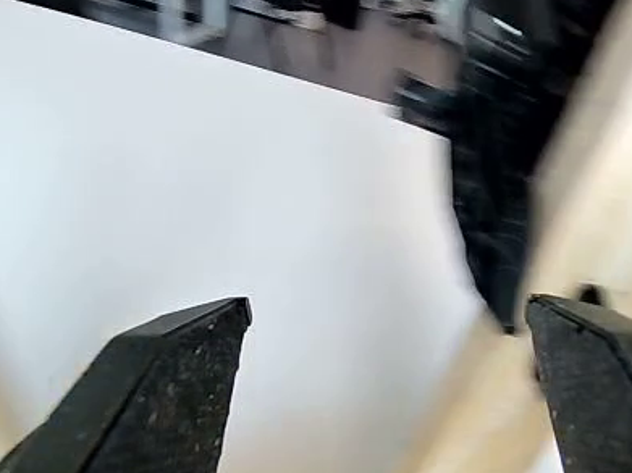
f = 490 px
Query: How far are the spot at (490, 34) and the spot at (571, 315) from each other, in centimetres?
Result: About 11.4 centimetres, straight-line.
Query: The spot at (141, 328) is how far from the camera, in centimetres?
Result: Somewhere near 7.9 centimetres.
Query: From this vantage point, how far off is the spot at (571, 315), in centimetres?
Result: Somewhere near 7.8 centimetres.
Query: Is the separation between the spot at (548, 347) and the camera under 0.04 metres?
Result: no
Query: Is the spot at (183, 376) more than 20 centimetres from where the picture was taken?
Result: no
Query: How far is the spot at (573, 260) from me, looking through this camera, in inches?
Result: Around 5.0 inches.
